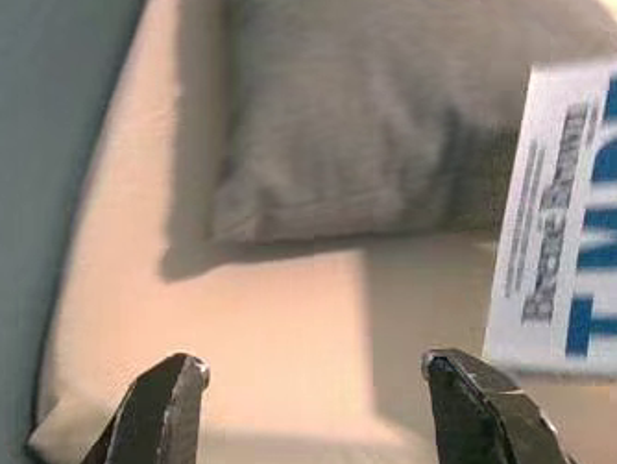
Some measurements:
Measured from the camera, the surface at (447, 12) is 45 cm away.
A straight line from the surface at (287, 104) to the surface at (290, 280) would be 10 cm long.
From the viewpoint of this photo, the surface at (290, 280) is 44 cm away.
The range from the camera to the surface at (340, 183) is 42 cm.
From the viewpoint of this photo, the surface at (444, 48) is 43 cm away.
